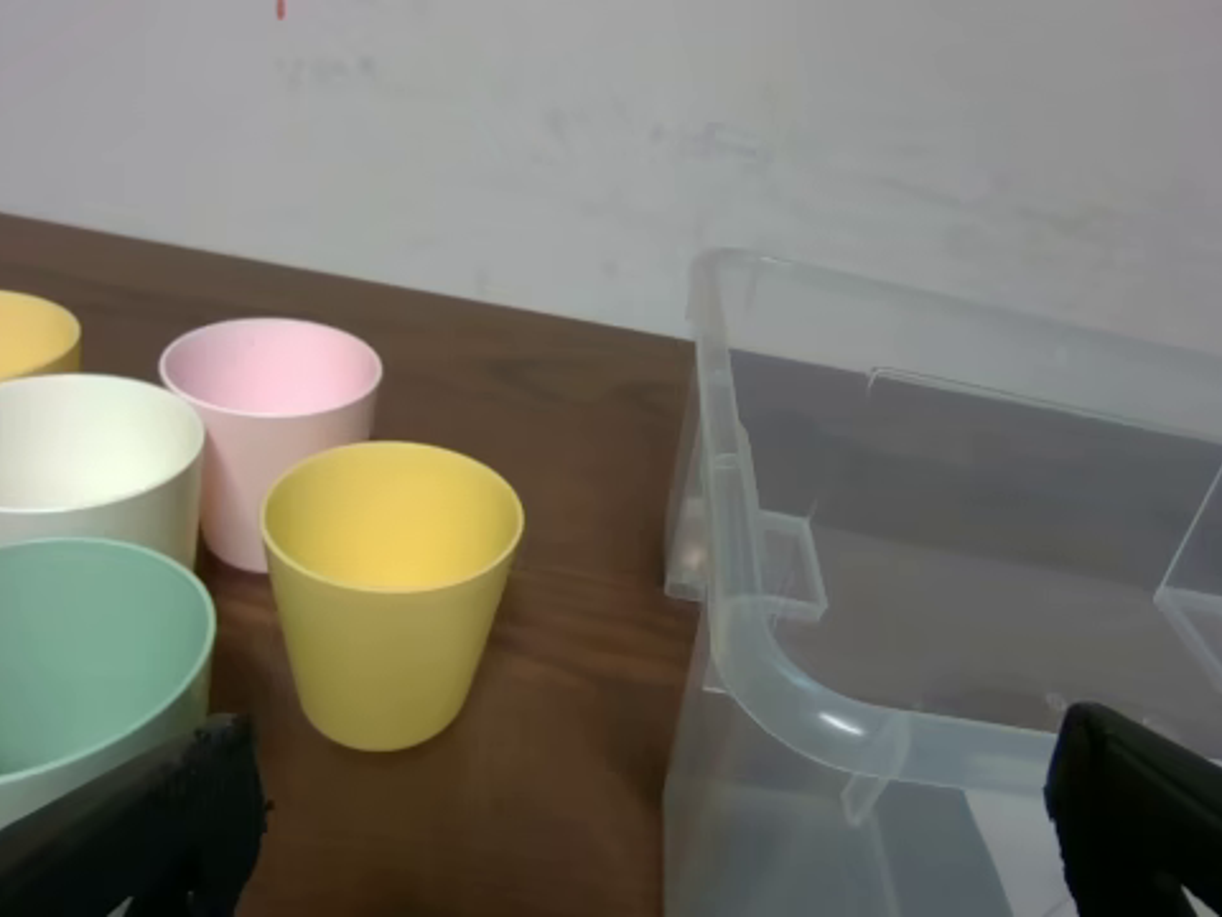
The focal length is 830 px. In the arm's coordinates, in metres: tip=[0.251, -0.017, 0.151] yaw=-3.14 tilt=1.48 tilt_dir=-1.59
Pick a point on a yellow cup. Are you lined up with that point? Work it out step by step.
Yellow cup: pixel (393, 520)
Spot straight below the gripper: below the image
Error right in the image ≈ -0.064 m
Error up in the image ≈ 0.174 m
Image right, in the arm's axes = (cos(yaw), sin(yaw)) = (cos(-3.14), sin(-3.14)) = (-1.000, -0.002)
Image up, in the arm's axes = (-sin(yaw), cos(yaw)) = (0.002, -1.000)
Move = error right * image right + error up * image up = -0.064 * (-1.000, -0.002) + 0.174 * (0.002, -1.000) = (0.064, -0.174) m
Goal = tip + move = (0.251, -0.017) + (0.064, -0.174) = (0.315, -0.191) m
Length of the move = sqrt(0.064^2 + (-0.174)^2) = 0.185 m
Lined up (within 0.02 m)? 0.185 >= 0.02, so no
